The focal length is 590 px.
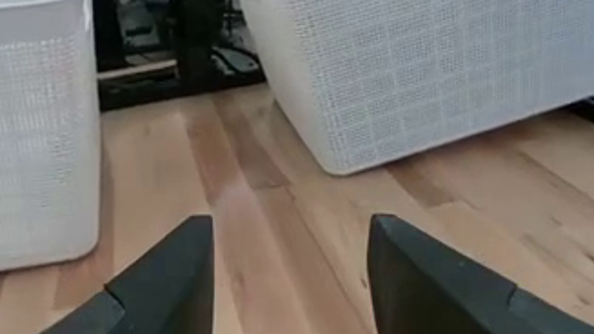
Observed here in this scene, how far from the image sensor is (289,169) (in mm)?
598

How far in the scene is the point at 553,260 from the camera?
0.45 metres

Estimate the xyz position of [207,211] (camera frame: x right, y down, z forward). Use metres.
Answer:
(-0.083, 0.041, 0.538)

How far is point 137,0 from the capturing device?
3.732 ft

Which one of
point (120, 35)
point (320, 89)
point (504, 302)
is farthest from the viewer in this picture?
point (120, 35)

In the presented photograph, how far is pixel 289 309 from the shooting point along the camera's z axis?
1.369ft

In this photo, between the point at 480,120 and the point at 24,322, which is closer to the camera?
the point at 24,322

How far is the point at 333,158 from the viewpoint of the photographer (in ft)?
1.84

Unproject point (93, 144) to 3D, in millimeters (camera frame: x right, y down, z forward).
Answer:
(-163, -18, 454)

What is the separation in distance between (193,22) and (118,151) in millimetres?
217

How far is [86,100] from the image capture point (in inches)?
16.99

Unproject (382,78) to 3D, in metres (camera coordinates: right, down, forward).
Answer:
(0.073, -0.078, 0.525)

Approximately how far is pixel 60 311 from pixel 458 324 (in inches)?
16.30

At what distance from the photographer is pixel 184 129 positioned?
70.7cm

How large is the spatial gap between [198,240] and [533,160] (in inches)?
21.22

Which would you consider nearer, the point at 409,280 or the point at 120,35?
the point at 409,280

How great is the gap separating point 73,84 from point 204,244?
1.165 feet

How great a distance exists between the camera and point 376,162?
0.57 meters

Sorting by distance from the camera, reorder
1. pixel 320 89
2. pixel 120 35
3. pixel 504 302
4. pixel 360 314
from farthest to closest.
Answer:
pixel 120 35 → pixel 320 89 → pixel 360 314 → pixel 504 302

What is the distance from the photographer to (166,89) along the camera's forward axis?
803mm

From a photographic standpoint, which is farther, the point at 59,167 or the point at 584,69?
the point at 584,69

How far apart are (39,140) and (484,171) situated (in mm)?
392

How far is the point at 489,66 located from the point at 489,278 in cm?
50.4
